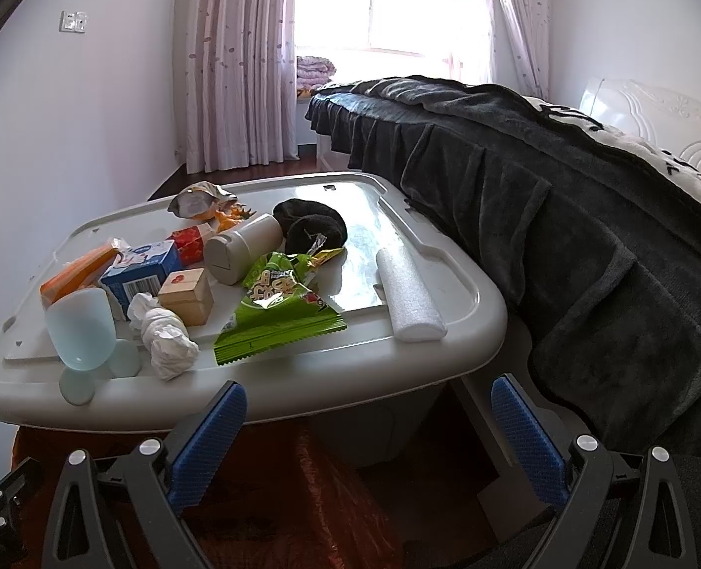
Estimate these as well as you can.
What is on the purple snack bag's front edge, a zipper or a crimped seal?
The snack bag at the front is green rather than purple, and its edge is a crimped seal.

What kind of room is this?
A bedroom.

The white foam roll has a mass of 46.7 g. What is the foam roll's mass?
The foam roll has a mass of 46.7 g.

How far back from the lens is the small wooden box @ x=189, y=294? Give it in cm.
21.1

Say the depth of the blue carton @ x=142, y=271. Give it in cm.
21.8

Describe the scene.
Various small items, including wrappers, small boxes and a crumpled tissue, sit on a pale plastic surface. A bed with a dark cover is to the right, and a bright window with patterned curtains is behind. Two gripper fingers with blue pads show at the bottom.

